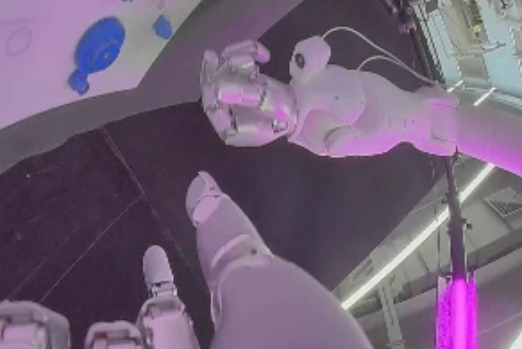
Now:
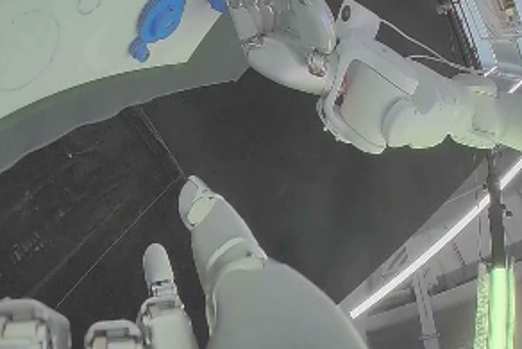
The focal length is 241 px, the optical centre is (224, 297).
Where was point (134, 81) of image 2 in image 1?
[80, 110]
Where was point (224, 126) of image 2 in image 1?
[185, 143]
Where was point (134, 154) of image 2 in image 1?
[94, 173]
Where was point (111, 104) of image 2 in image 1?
[57, 134]
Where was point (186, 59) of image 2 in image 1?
[136, 85]
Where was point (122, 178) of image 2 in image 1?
[81, 198]
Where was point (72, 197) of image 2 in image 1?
[30, 219]
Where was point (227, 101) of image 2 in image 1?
[189, 118]
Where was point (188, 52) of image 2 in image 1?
[137, 78]
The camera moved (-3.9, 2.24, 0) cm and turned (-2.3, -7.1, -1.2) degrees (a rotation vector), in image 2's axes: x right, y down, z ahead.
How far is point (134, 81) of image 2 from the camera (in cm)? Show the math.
In image 1: (80, 110)
Lens distortion: too large to triangulate
Depth by eye: about 28.9 cm
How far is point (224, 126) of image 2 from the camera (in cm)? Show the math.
In image 1: (185, 143)
Lens distortion: too large to triangulate
Depth by eye: about 94.8 cm
